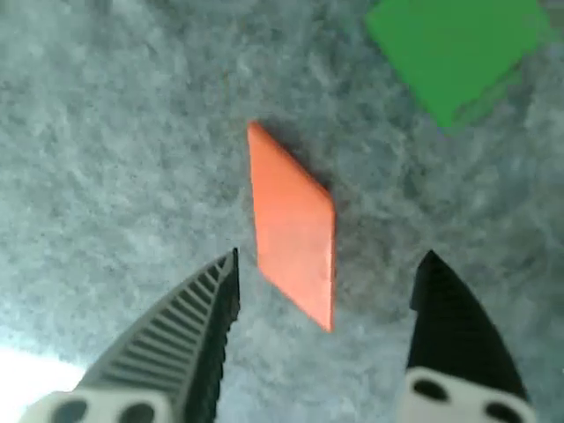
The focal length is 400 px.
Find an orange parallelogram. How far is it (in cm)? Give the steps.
Position in the image: (293, 229)
Edges: (254, 229), (335, 222)
Span in the image = √((335 − 254)² + (229 − 222)²) = 81 px
Physical span ≈ 2.9 cm
Distance from the camera = focal length × physical span ÷ span in the image = 400 × 2.9 ÷ 81 = 14.3 cm
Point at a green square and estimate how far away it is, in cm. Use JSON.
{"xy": [453, 48], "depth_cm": 11.3}
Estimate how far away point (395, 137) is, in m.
0.131
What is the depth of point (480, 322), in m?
0.094
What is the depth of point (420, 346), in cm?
8.6
